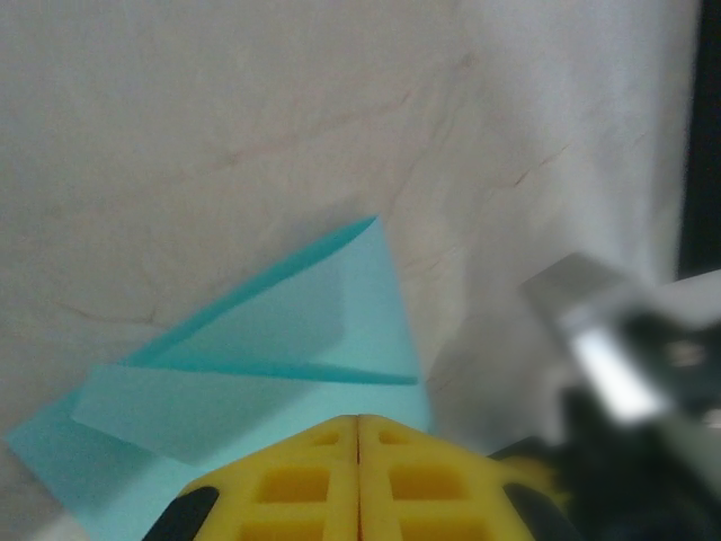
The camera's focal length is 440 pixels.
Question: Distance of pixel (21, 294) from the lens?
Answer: ~3.1 inches

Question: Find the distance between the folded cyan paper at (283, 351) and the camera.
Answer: ~4.6 inches

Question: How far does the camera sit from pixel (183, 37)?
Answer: ~3.6 inches

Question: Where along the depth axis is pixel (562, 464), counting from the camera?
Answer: ~5.9 inches

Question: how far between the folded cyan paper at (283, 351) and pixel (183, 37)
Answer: ~3.0 inches

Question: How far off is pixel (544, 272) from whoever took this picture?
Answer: ~5.9 inches

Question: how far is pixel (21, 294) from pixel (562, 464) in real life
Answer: ~6.4 inches

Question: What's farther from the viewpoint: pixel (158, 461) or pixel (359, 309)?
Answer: Pixel (359, 309)

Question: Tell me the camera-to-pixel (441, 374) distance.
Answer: ~6.4 inches

